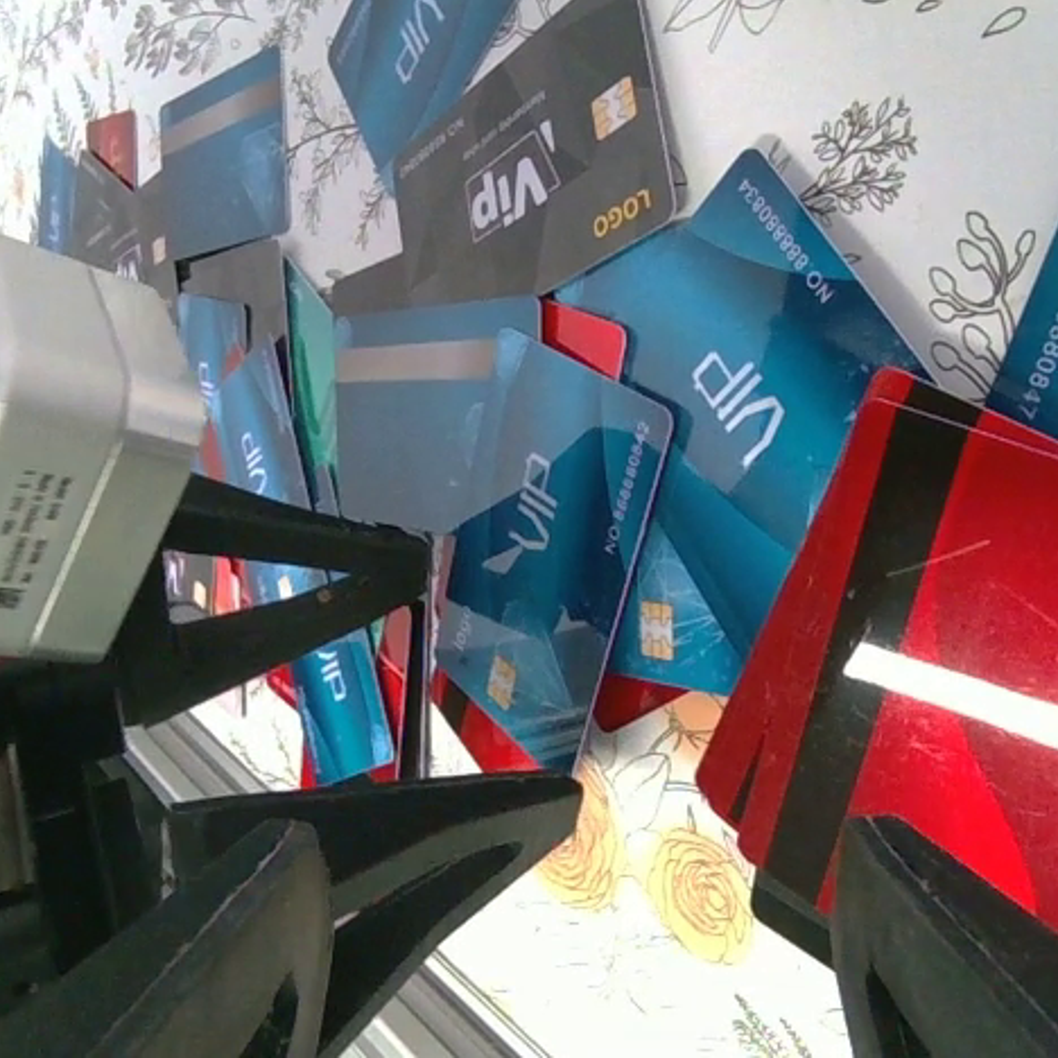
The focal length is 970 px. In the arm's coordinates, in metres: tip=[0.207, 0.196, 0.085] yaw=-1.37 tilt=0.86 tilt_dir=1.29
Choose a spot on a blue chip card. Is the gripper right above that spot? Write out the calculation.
Blue chip card: pixel (765, 335)
Where the gripper would land: (943, 722)
Error right in the image ≈ -0.033 m
Error up in the image ≈ 0.060 m
Image right, in the arm's axes = (cos(yaw), sin(yaw)) = (cos(-1.37), sin(-1.37)) = (0.199, -0.980)
Image up, in the arm's axes = (-sin(yaw), cos(yaw)) = (0.980, 0.199)
Move = error right × image right + error up × image up = -0.033 × (0.199, -0.980) + 0.060 × (0.980, 0.199) = (0.052, 0.044) m
New position = tip + move = (0.207, 0.196) + (0.052, 0.044) = (0.259, 0.240) m
Length of the move = √(0.052² + 0.044²) = 0.068 m
Lined up (within 0.02 m)? 0.068 ≥ 0.02, so no
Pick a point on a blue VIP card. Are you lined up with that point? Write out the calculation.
Blue VIP card: pixel (227, 188)
Where the gripper would land: (943, 722)
Error right in the image ≈ -0.244 m
Error up in the image ≈ 0.126 m
Image right, in the arm's axes = (cos(yaw), sin(yaw)) = (cos(-1.37), sin(-1.37)) = (0.199, -0.980)
Image up, in the arm's axes = (-sin(yaw), cos(yaw)) = (0.980, 0.199)
Move = error right × image right + error up × image up = -0.244 × (0.199, -0.980) + 0.126 × (0.980, 0.199) = (0.075, 0.264) m
New position = tip + move = (0.207, 0.196) + (0.075, 0.264) = (0.282, 0.460) m
Length of the move = √(0.075² + 0.264²) = 0.274 m
Lined up (within 0.02 m)? 0.274 ≥ 0.02, so no
